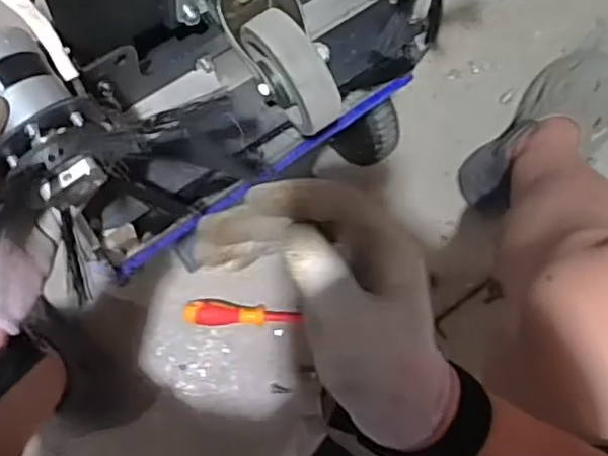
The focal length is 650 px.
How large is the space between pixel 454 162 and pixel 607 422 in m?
0.556

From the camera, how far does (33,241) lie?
0.400 m

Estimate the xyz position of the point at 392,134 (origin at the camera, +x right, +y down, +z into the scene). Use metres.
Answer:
(0.107, -0.121, 0.819)

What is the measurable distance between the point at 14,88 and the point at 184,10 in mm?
152

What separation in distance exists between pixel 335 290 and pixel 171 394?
0.665 metres

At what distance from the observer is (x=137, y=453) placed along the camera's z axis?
2.970ft

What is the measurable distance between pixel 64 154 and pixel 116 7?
17.4 cm

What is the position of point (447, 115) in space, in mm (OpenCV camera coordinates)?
(213, -177, 1004)

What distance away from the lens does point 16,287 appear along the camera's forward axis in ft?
1.237

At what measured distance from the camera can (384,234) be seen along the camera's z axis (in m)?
0.323

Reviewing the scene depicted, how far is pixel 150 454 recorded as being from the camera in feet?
2.980

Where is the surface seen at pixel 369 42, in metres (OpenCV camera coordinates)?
(0.057, -0.168, 0.575)

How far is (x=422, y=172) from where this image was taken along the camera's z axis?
988mm

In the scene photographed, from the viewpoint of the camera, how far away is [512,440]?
1.501 feet

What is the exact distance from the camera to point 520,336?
53.2 centimetres

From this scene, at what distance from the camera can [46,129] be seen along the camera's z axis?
1.236 ft
